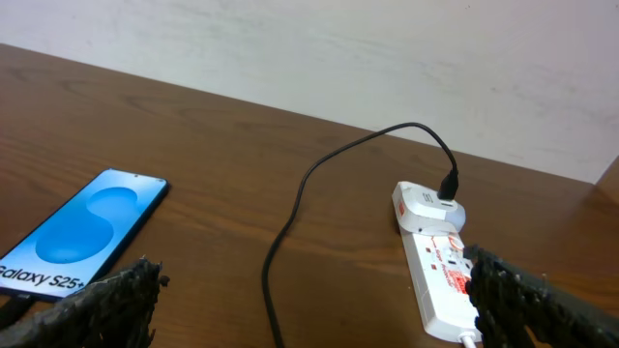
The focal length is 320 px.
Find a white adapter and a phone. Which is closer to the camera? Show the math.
White adapter: pixel (430, 217), depth ≈ 31.4 cm
Phone: pixel (68, 252), depth ≈ 25.0 cm
Depths: 25.0 < 31.4
Closer to the camera: phone
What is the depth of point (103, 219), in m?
0.285
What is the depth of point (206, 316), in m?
0.241
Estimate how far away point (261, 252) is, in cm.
30.2
